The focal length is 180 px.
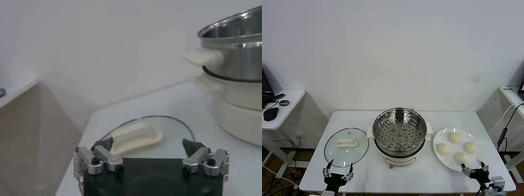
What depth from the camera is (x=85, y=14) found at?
62.3cm

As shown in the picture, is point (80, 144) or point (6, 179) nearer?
point (80, 144)

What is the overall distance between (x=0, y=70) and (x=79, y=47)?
0.344m

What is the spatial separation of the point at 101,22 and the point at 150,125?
0.426 metres

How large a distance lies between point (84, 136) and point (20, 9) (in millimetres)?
495

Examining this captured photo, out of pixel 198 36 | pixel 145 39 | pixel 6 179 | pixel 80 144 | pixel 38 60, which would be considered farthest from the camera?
pixel 6 179

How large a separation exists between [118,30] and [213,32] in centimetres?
34.7

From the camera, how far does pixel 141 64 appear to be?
2.227 feet

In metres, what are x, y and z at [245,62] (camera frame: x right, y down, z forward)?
(0.172, -0.054, 0.252)

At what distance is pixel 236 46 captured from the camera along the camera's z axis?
25.3cm

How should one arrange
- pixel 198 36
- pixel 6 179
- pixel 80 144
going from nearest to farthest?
pixel 198 36
pixel 80 144
pixel 6 179

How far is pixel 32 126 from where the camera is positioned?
0.828 meters

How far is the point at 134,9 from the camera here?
1.988 ft

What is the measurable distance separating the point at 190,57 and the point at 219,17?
1.297 feet

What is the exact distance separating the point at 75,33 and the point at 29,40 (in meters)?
0.180

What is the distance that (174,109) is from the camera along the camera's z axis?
546mm

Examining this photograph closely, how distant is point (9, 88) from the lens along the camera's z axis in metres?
0.710

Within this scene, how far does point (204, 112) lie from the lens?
1.574 ft

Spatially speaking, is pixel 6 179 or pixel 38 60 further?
pixel 6 179

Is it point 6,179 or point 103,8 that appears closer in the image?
point 103,8

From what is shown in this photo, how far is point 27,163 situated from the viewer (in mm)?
921

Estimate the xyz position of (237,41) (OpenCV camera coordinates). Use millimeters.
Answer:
(157, -84, 248)

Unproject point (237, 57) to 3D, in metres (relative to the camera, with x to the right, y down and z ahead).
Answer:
(0.163, -0.063, 0.259)
